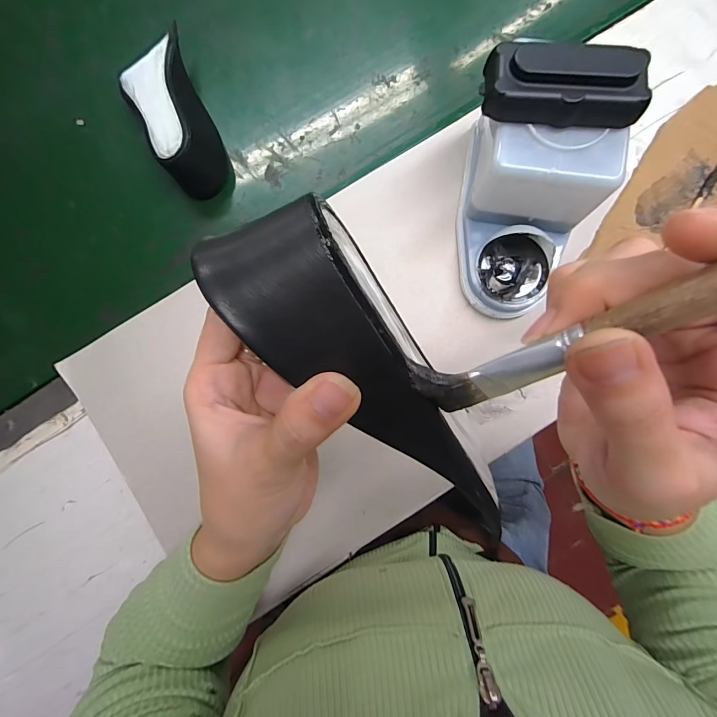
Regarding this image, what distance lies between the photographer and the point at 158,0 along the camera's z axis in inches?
16.39

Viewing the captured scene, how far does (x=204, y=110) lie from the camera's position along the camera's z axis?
15.66 inches

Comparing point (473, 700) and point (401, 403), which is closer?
point (401, 403)

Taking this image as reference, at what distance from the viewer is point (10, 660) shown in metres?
0.354

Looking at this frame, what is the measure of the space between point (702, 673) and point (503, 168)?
328mm

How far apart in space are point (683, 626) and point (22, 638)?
548 mm

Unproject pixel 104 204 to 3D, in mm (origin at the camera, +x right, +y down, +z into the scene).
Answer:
(-280, -170, 407)

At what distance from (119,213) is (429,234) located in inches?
13.37

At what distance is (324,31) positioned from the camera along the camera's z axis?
1.352 ft

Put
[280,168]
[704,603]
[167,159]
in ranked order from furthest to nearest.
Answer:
1. [280,168]
2. [167,159]
3. [704,603]

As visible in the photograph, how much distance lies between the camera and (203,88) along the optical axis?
1.320 ft

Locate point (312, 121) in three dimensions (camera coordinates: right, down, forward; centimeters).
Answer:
(-5.0, -25.8, 40.2)

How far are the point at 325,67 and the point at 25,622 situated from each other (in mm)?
648

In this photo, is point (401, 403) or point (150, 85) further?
point (150, 85)

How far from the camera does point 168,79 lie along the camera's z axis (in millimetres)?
368

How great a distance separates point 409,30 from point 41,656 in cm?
74.6

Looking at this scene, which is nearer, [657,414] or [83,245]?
[657,414]

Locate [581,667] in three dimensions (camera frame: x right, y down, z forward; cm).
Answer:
(11.7, 16.1, 19.1)

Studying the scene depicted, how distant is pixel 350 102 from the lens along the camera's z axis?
40.3 cm

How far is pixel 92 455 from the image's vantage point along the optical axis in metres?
0.362

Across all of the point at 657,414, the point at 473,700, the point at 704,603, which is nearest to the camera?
the point at 657,414

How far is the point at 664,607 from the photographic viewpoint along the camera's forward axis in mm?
231

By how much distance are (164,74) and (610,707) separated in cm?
58.6
